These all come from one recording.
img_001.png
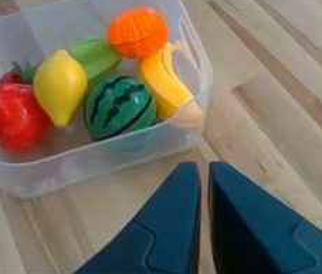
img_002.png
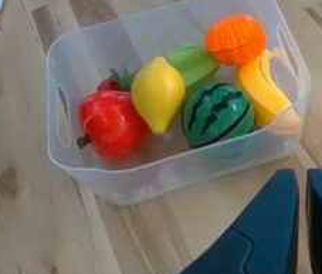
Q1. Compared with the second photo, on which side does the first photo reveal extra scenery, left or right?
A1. Right.

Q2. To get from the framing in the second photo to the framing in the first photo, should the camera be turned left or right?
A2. Right.

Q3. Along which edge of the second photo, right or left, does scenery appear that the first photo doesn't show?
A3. Left.

